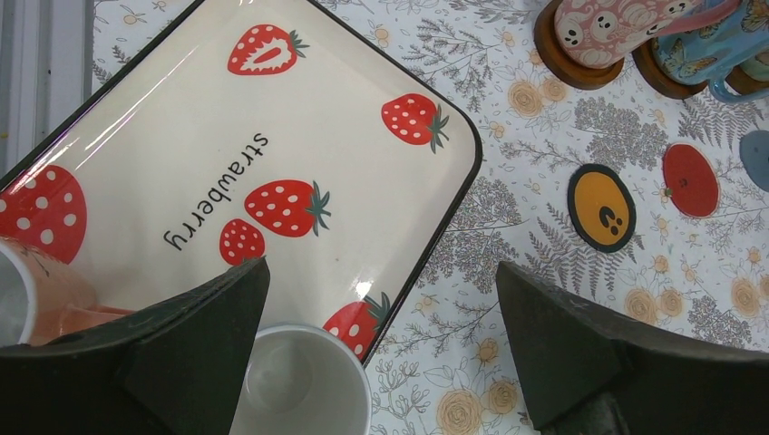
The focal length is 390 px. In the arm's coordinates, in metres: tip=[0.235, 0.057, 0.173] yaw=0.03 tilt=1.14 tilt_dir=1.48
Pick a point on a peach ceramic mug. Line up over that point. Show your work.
Peach ceramic mug: at (36, 290)
Spot straight below the gripper: (330, 297)
Error right in the image ≈ -0.139 m
Error up in the image ≈ -0.006 m
Image right, in the arm's axes = (cos(yaw), sin(yaw)) = (cos(0.03), sin(0.03)) = (1.000, 0.030)
Image up, in the arm's axes = (-sin(yaw), cos(yaw)) = (-0.030, 1.000)
Move = error right × image right + error up × image up = -0.139 × (1.000, 0.030) + (-0.006) × (-0.030, 1.000) = (-0.139, -0.010) m
New position = tip + move = (0.235, 0.057) + (-0.139, -0.010) = (0.096, 0.047) m
Length of the move = √((-0.139)² + (-0.010)²) = 0.139 m
Already lined up (within 0.02 m)? 0.139 ≥ 0.02, so no
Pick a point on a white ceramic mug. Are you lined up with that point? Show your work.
White ceramic mug: at (299, 385)
Spot straight below the gripper: (330, 297)
Error right in the image ≈ -0.020 m
Error up in the image ≈ -0.061 m
Image right, in the arm's axes = (cos(yaw), sin(yaw)) = (cos(0.03), sin(0.03)) = (1.000, 0.030)
Image up, in the arm's axes = (-sin(yaw), cos(yaw)) = (-0.030, 1.000)
Move = error right × image right + error up × image up = -0.020 × (1.000, 0.030) + (-0.061) × (-0.030, 1.000) = (-0.018, -0.062) m
New position = tip + move = (0.235, 0.057) + (-0.018, -0.062) = (0.217, -0.005) m
Length of the move = √((-0.018)² + (-0.062)²) = 0.065 m
Lined up (within 0.02 m)? 0.065 ≥ 0.02, so no
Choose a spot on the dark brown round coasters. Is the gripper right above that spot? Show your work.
Dark brown round coasters: at (562, 63)
Spot straight below the gripper: (330, 297)
Error right in the image ≈ 0.232 m
Error up in the image ≈ 0.243 m
Image right, in the arm's axes = (cos(yaw), sin(yaw)) = (cos(0.03), sin(0.03)) = (1.000, 0.030)
Image up, in the arm's axes = (-sin(yaw), cos(yaw)) = (-0.030, 1.000)
Move = error right × image right + error up × image up = 0.232 × (1.000, 0.030) + 0.243 × (-0.030, 1.000) = (0.225, 0.250) m
New position = tip + move = (0.235, 0.057) + (0.225, 0.250) = (0.460, 0.307) m
Length of the move = √(0.225² + 0.250²) = 0.336 m
Lined up (within 0.02 m)? 0.336 ≥ 0.02, so no
